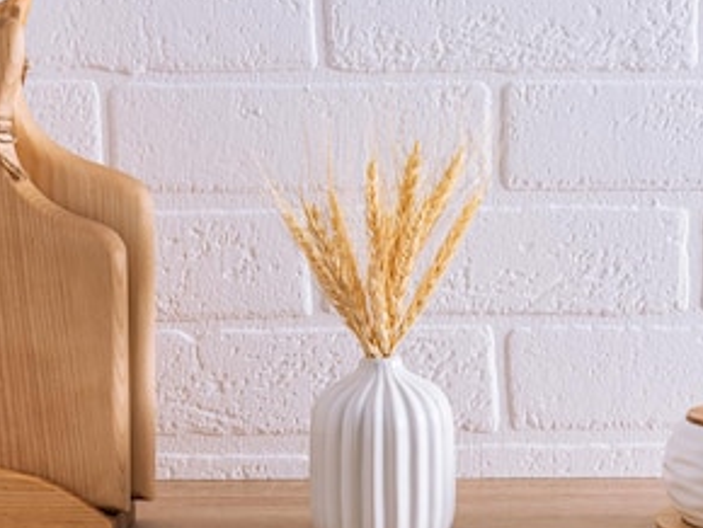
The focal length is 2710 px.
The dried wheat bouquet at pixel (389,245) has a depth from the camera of 1.673 m.
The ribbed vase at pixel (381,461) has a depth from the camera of 1.651 m.
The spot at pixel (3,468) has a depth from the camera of 1.688 m.
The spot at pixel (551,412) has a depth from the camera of 1.850 m.
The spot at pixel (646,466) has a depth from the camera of 1.856 m.
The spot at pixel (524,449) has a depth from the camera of 1.855 m.
